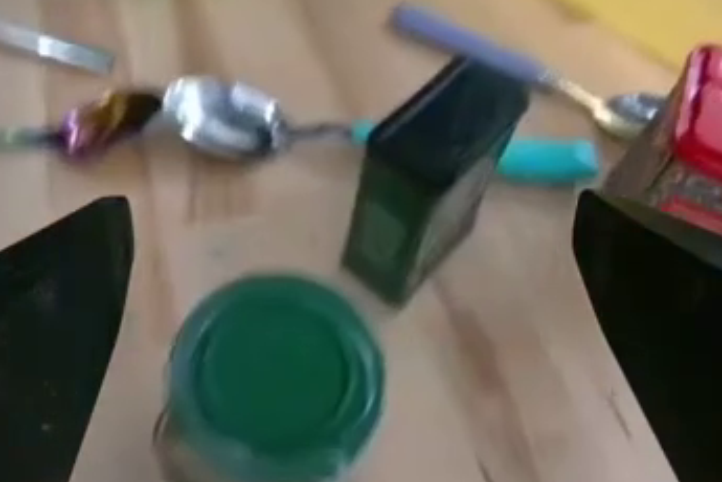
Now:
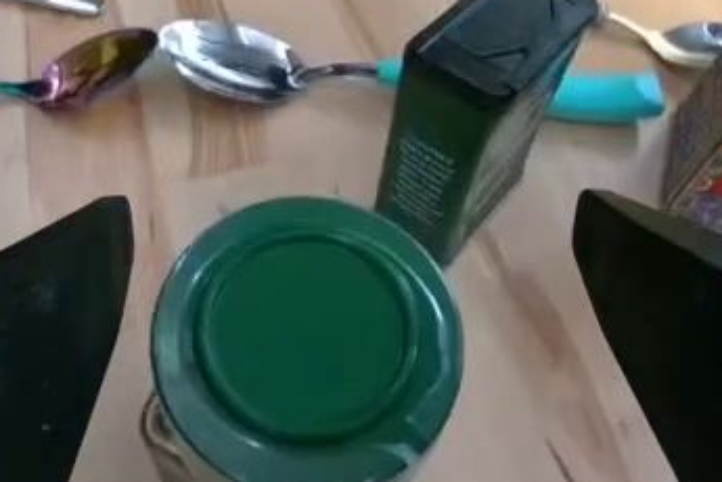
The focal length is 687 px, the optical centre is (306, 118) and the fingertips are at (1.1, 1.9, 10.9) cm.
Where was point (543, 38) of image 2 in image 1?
[479, 133]
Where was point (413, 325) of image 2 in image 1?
[351, 370]
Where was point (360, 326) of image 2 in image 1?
[314, 370]
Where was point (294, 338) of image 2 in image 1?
[267, 378]
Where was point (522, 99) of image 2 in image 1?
[462, 181]
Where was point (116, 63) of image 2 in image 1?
[125, 119]
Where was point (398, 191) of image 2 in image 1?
[364, 243]
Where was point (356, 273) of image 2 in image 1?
[312, 331]
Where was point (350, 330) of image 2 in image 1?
[307, 373]
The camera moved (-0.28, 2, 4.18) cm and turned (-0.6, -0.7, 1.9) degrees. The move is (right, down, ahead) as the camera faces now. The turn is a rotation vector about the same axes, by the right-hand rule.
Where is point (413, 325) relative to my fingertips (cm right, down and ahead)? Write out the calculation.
In image 1: (351, 370)
Lens distortion: small
Without the rotation = (351, 370) rotated by (0.6, 0.7, -1.9) degrees = (367, 360)
Shift in x = 367 - 413 = -46 px
Pixels from centre = 367 - 306 = 61 px
Depth = (focal length * move right - pixels from centre * move ahead) / shift = (687 * (-0.28) - 61 * 4.18) / (-46) = (-192.36 - 254.98) / (-46) = -447.34 / (-46) = 9.7 cm
Right of the camera = (x - centre x) * depth / focal length = (413 - 306) * 9.7 / 687 = 1.5 cm
Down from the camera = (y - centre y) * depth / focal length = (325 - 118) * 9.7 / 687 = 2.9 cm
Offset = (right, down, depth) - fingertips = (1.5, 2.9, 9.7) - (1.1, 1.9, 10.9) = (0.4, 1.0, -1.2) cm
If I closed now, would that point be between the fingertips? yes
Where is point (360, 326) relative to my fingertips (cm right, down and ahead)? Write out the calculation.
In image 1: (314, 370)
Lens distortion: small
Without the rotation = (314, 370) rotated by (0.6, 0.7, -1.9) degrees = (331, 361)
Shift in y = 361 - 326 = 35 px
Pixels from centre = 361 - 118 = 243 px
Depth = (focal length * move down - pixels from centre * move ahead) / shift = (687 * 2 - 243 * 4.18) / 35 = (1374 - 1015.74) / 35 = 358.26 / 35 = 10.2 cm
Right of the camera = (x - centre x) * depth / focal length = (360 - 306) * 10.2 / 687 = 0.8 cm
Down from the camera = (y - centre y) * depth / focal length = (326 - 118) * 10.2 / 687 = 3.1 cm
Offset = (right, down, depth) - fingertips = (0.8, 3.1, 10.2) - (1.1, 1.9, 10.9) = (-0.3, 1.2, -0.7) cm
If I closed now, would that point be between the fingertips? yes
